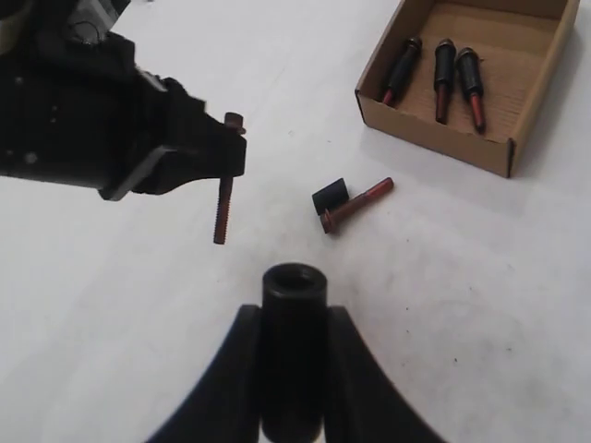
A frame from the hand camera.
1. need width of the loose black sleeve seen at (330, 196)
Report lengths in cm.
1.9 centimeters.
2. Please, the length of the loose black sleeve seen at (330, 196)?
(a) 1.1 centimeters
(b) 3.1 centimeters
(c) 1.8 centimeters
b
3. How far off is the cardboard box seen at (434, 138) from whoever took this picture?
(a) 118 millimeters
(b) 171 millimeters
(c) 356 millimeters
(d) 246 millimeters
c
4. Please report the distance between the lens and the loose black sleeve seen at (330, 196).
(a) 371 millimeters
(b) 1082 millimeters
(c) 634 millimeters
a
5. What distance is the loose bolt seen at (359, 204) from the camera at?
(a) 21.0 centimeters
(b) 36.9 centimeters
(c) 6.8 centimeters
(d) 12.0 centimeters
b
